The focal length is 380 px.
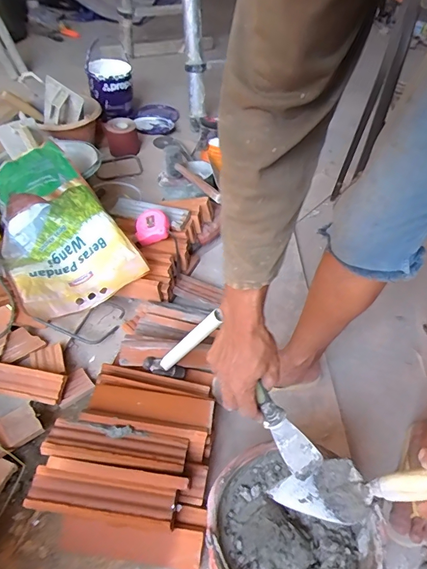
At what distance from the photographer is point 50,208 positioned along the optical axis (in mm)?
913

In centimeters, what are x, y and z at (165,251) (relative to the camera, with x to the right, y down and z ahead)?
(-12.0, -8.3, 97.7)

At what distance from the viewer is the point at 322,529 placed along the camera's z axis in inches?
21.66

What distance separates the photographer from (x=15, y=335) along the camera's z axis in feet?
2.76

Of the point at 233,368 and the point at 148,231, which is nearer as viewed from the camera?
the point at 233,368

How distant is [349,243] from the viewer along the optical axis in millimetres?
576

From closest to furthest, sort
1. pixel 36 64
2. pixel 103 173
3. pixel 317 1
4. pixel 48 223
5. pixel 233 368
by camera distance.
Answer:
1. pixel 317 1
2. pixel 233 368
3. pixel 48 223
4. pixel 103 173
5. pixel 36 64

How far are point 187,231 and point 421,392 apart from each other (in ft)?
2.27

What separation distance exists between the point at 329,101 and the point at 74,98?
1045 millimetres

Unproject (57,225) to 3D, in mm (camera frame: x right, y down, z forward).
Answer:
(-366, -137, 916)

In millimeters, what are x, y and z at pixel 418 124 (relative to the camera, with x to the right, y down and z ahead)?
(241, -188, 457)

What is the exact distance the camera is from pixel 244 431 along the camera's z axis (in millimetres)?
763

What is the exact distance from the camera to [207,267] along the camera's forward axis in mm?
1063

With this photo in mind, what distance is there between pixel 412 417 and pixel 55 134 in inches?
47.78

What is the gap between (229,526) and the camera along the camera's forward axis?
0.54 meters

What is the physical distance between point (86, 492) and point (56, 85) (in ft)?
3.48

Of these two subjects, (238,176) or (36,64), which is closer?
(238,176)

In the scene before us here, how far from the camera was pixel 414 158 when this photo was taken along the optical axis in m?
0.47

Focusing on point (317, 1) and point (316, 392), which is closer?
point (317, 1)

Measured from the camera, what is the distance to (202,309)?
92.2 cm

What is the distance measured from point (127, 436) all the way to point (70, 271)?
1.434 ft

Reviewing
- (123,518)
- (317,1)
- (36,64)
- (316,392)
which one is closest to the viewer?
(317,1)

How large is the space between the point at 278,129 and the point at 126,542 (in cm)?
65.7
